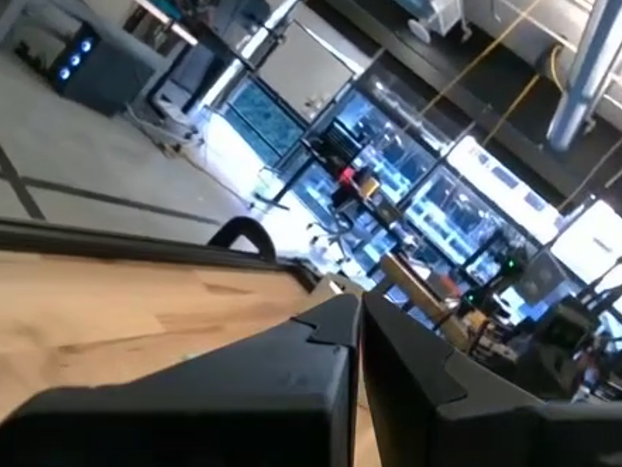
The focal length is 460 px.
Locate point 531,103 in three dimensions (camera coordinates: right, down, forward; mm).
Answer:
(2102, -1239, 4324)

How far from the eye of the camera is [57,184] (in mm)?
2195

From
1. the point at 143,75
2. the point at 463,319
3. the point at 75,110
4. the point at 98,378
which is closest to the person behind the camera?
the point at 98,378

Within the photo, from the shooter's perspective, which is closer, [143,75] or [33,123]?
[33,123]

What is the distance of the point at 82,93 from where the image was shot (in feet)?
10.401

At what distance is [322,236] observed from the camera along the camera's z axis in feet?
15.313

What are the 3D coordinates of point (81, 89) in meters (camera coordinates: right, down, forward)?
(-1.587, -0.993, 3.147)

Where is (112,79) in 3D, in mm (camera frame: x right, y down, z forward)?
(-1411, -1091, 3238)

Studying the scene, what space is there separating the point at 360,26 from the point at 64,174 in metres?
3.542

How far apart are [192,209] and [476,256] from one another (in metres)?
2.624

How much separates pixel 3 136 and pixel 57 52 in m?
1.249

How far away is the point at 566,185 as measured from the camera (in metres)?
4.207

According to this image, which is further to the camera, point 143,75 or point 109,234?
point 143,75

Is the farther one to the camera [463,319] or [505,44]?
[505,44]

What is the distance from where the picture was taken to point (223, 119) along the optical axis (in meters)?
4.942

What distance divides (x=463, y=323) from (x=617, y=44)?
240.2cm

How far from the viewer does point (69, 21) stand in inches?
124.23

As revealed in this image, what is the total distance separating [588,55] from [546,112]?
1.123 metres

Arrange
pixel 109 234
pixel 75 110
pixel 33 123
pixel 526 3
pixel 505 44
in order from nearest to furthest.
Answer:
1. pixel 109 234
2. pixel 33 123
3. pixel 75 110
4. pixel 526 3
5. pixel 505 44

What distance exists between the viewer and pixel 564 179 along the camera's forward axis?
4216 millimetres

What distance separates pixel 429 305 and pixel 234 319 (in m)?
1.561

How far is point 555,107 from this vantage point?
4278 millimetres

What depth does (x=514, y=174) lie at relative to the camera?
4317 mm
